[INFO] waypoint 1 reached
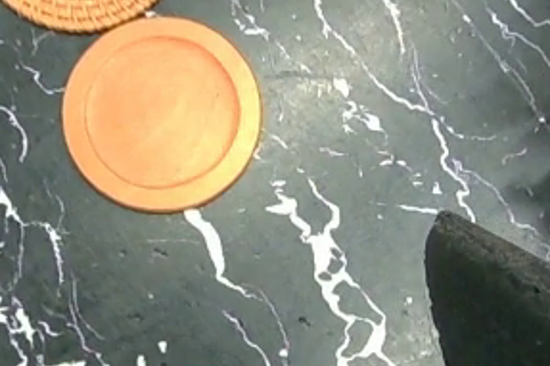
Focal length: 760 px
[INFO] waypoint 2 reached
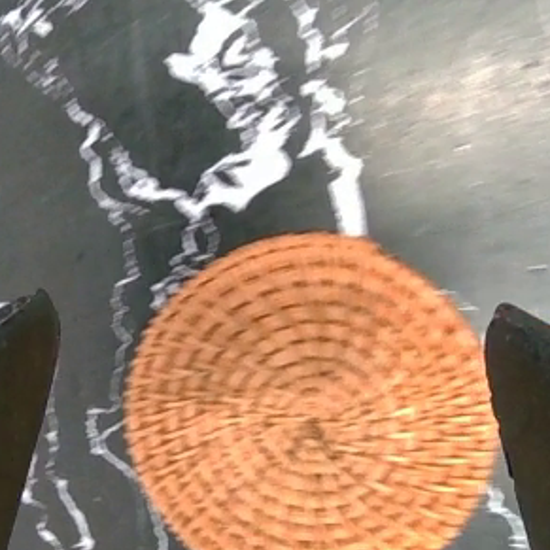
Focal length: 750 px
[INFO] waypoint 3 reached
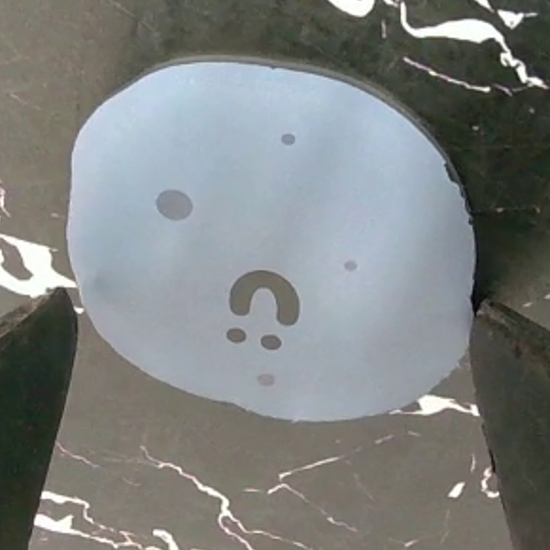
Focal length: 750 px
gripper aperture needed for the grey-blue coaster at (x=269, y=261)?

79 mm

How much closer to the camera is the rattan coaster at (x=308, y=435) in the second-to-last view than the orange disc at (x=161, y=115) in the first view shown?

147 mm

